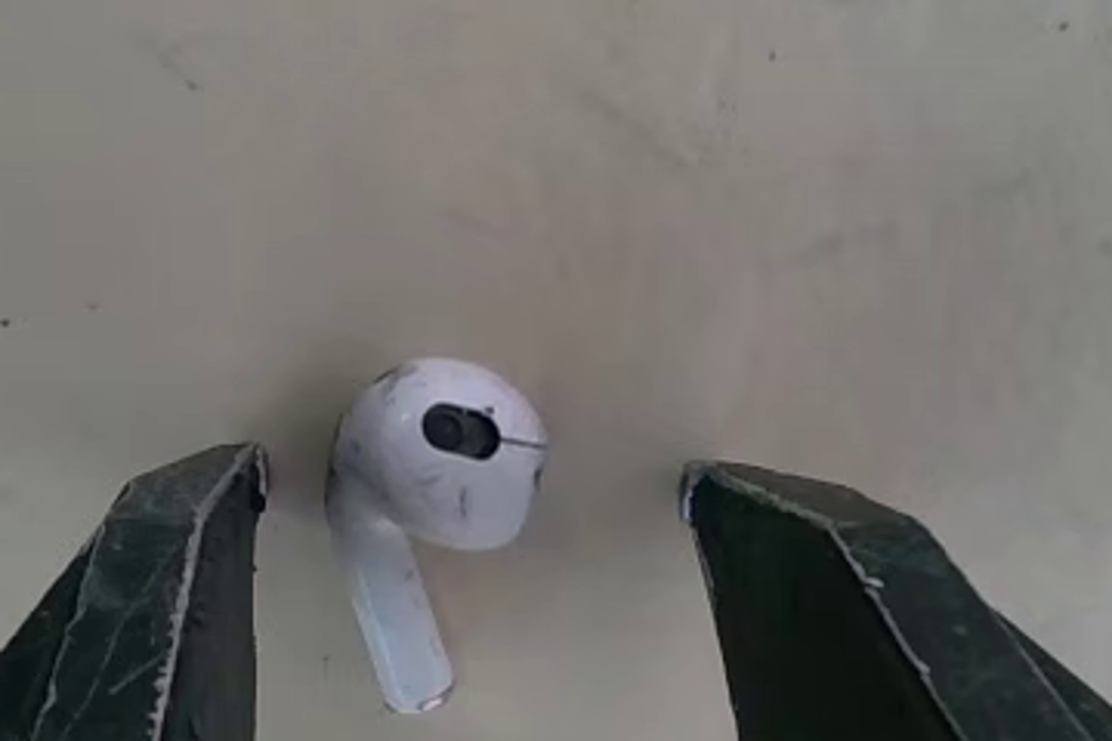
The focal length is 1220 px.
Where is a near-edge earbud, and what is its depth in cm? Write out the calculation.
Position in the image: (449, 461)
Edge pixels: (362, 628), (481, 366)
Apparent span = sqrt((481 - 362)**2 + (628 - 366)**2) = 288 px
Physical span ~ 2.4 cm
Distance from the camera = focal length * physical span / apparent span = 1220 * 2.4 / 288 = 10.2 cm
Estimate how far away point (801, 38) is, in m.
0.091
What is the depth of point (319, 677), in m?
0.102
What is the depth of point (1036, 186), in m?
0.093
